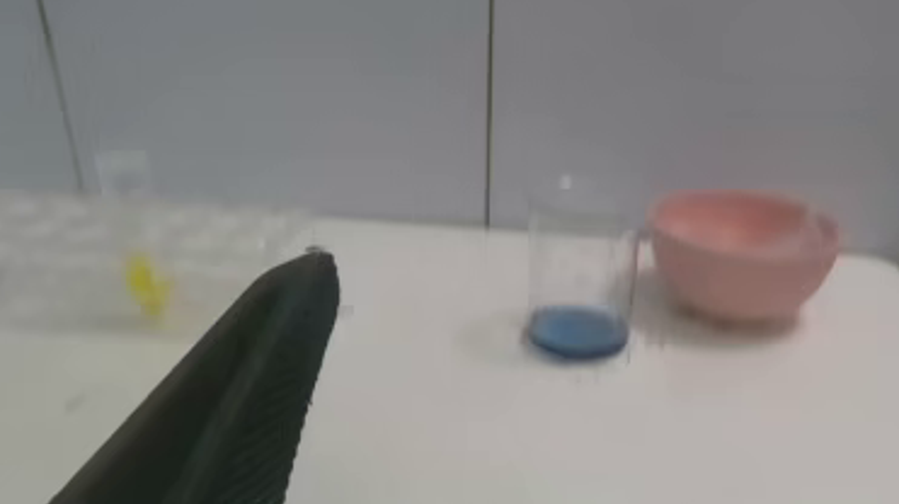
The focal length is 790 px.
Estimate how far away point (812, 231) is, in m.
0.626
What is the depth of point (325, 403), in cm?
48.2
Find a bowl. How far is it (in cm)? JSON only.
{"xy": [757, 270], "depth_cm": 54.0}
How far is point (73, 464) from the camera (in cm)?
41.9
